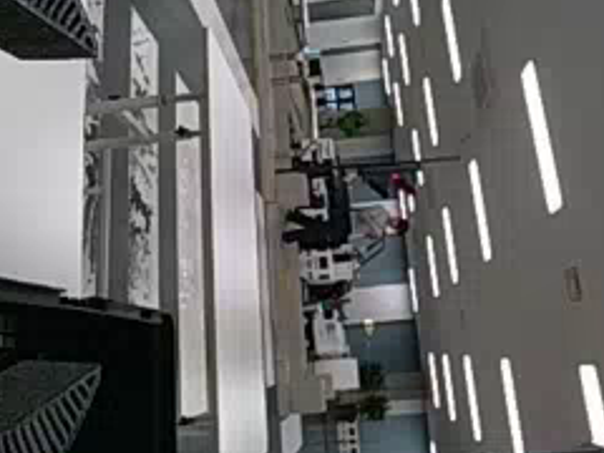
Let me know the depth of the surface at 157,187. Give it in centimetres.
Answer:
Approximately 307.7 centimetres.
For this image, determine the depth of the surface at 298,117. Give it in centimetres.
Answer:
It's about 838.8 centimetres away.
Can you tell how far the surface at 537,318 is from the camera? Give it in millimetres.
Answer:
Roughly 4989 millimetres from the viewpoint.
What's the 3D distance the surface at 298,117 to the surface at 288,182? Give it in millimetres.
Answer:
Best guess: 1930 millimetres.
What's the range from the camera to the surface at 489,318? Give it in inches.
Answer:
261.0 inches.
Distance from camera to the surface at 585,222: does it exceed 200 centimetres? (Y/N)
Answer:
Y
